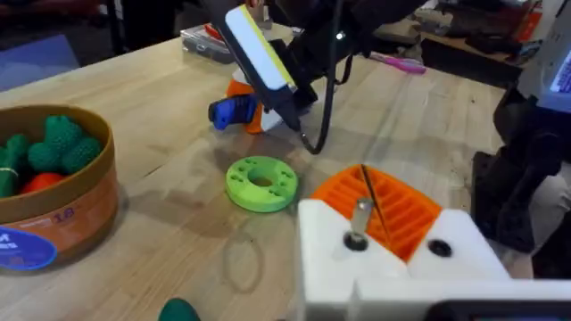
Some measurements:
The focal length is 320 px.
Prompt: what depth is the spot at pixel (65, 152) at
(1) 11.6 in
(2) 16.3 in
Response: 1

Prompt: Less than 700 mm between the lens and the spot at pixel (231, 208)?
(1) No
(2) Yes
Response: 2

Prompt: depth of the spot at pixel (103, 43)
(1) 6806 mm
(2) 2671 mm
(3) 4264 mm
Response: 2

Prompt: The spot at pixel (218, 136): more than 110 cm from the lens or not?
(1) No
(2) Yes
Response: 1

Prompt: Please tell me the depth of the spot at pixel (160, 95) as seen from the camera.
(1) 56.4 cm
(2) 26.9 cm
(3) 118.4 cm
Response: 1

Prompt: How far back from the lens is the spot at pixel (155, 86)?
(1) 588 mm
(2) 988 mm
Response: 1

